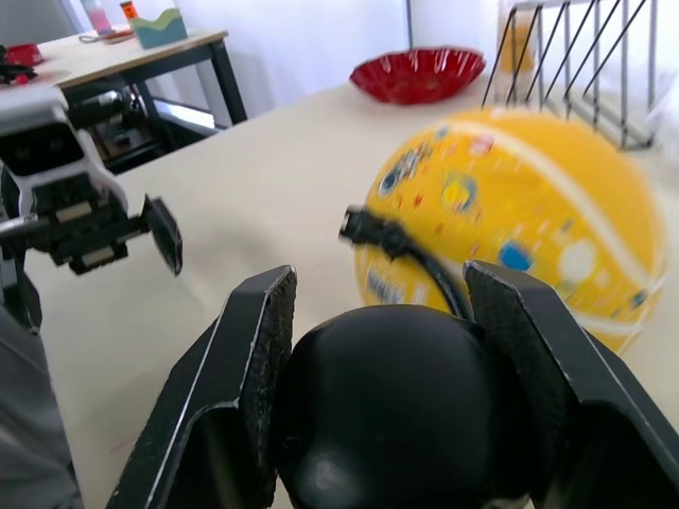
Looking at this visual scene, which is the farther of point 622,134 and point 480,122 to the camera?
point 622,134

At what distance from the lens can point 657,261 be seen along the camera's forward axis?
19.0cm

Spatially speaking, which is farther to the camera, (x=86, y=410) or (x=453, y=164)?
(x=86, y=410)

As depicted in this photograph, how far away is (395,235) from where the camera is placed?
189mm

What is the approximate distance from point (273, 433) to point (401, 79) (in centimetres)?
82.1

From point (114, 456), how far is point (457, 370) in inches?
11.73

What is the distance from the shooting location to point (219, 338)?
66mm

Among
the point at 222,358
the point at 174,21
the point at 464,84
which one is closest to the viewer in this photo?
the point at 222,358

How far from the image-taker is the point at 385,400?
6.5 centimetres

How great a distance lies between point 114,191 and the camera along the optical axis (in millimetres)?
278

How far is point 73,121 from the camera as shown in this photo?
9.83 inches

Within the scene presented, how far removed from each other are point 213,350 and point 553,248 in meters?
0.16

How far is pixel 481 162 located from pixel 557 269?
5.8 centimetres

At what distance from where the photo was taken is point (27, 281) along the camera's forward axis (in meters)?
0.24

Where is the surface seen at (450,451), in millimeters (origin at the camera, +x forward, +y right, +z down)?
(61, 17, 30)

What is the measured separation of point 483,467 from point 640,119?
0.60 metres

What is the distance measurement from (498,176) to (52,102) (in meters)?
0.25

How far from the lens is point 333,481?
2.42 inches

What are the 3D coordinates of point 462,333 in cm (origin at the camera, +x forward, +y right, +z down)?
(7.8, 2.3, 1.5)

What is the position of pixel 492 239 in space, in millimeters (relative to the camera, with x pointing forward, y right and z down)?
(181, 67, -6)

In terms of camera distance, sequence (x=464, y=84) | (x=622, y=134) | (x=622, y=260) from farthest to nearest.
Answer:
1. (x=464, y=84)
2. (x=622, y=134)
3. (x=622, y=260)

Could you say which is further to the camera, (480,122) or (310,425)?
(480,122)

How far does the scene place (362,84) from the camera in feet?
2.42
